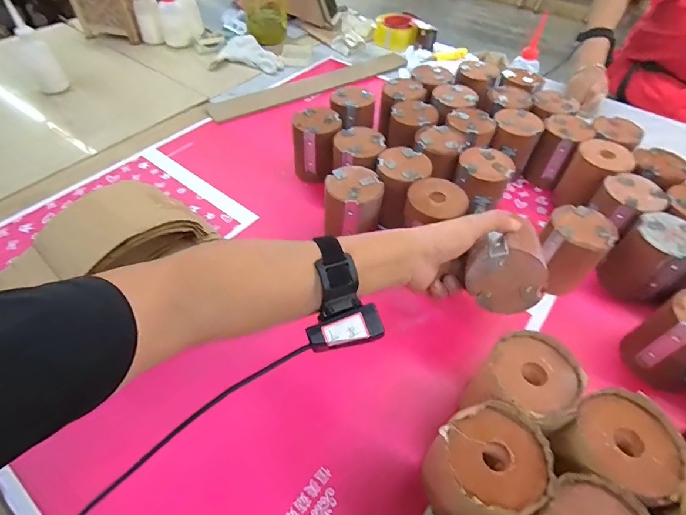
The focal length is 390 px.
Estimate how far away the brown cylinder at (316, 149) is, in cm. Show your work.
Edges: (315, 107), (319, 182)
Real size ≈ 12.9 cm
Size in pixels = √((319 - 315)² + (182 - 107)²) = 75 px
Depth = focal length · real size / size in pixels = 390 · 12.9 / 75 = 67.1 cm
